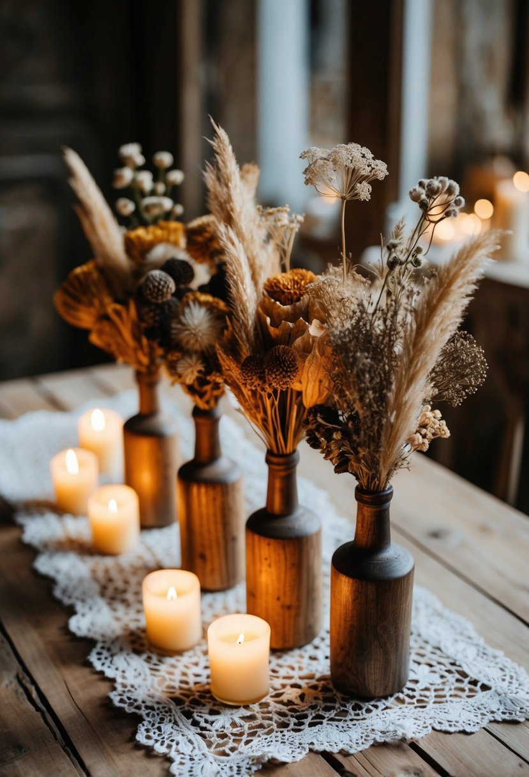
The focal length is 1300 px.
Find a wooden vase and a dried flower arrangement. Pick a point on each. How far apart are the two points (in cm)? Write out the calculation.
Wooden vase: at (371, 604), depth ≈ 115.6 cm
Dried flower arrangement: at (392, 330), depth ≈ 107.6 cm
Offset in the image plane ≈ 24.1 cm
Depth offset = 115.6 - 107.6 = 8.0 cm
Straight-line distance = √(offset in the image plane² + depth offset²) = √(24.1² + 8.0²) = 25.4 cm
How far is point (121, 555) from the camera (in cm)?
145.1
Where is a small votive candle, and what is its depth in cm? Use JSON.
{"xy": [238, 658], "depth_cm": 117.7}
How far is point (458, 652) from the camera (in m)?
1.259
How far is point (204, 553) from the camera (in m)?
1.367
